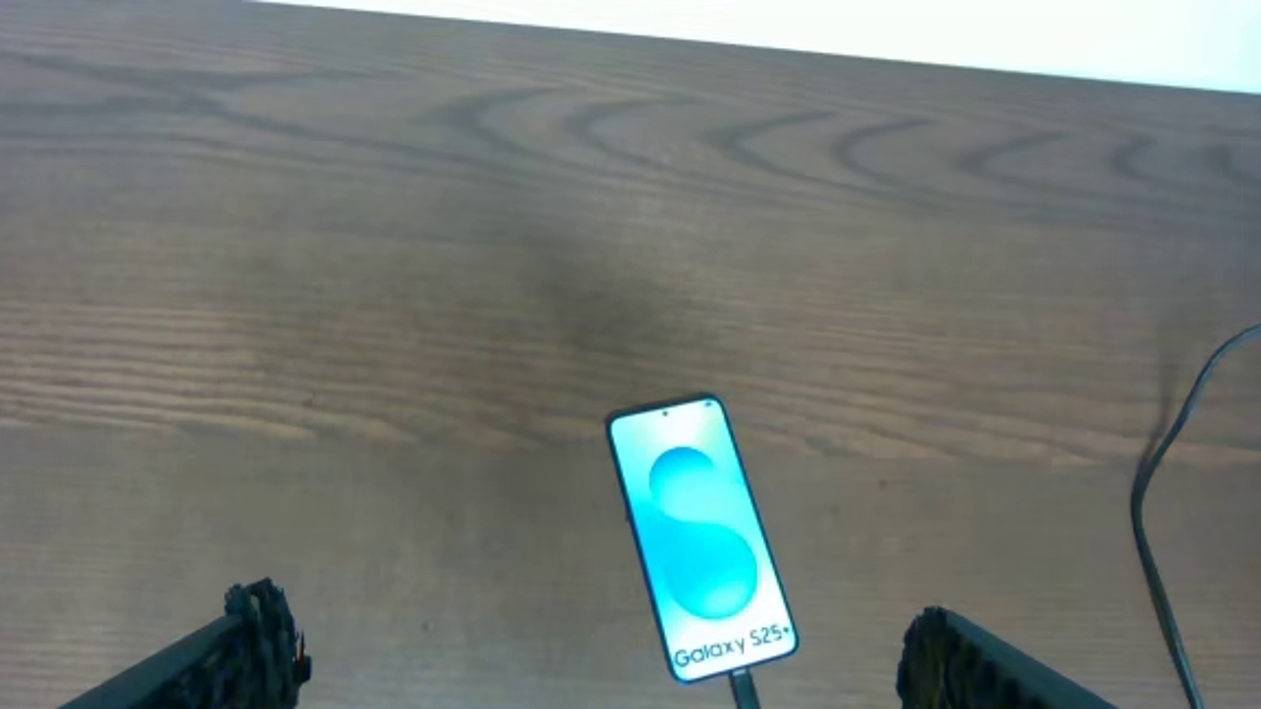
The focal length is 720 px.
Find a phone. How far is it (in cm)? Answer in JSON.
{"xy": [689, 503], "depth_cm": 42.6}
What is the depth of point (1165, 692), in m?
0.419
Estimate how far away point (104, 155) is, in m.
0.486
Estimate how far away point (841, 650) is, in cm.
40.9
